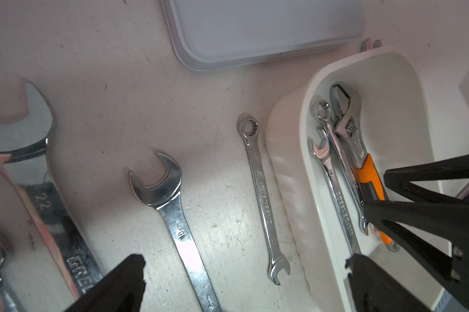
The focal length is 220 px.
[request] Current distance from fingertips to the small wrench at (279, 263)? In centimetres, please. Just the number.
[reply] 12.6
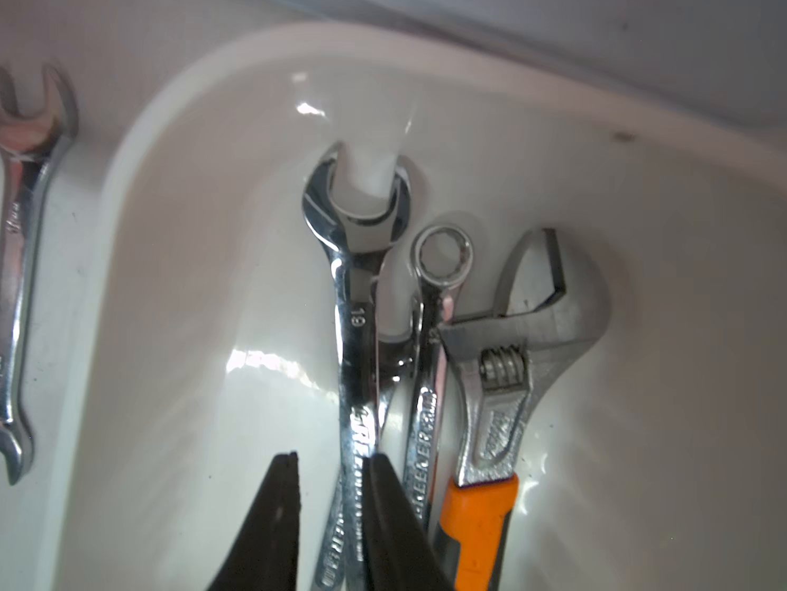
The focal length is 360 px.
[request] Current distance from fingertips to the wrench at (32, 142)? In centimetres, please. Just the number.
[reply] 17.4
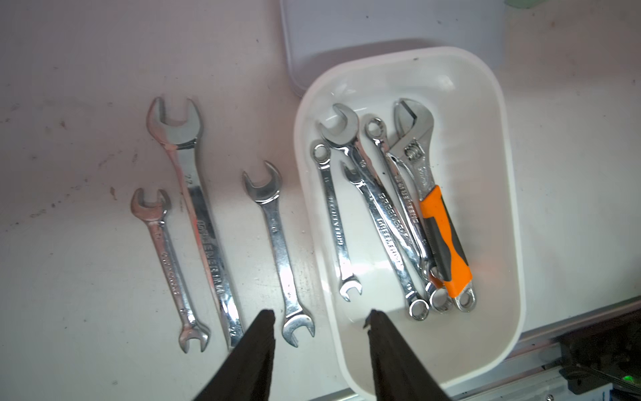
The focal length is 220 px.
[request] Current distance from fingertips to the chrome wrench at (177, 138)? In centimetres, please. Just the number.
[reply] 19.0
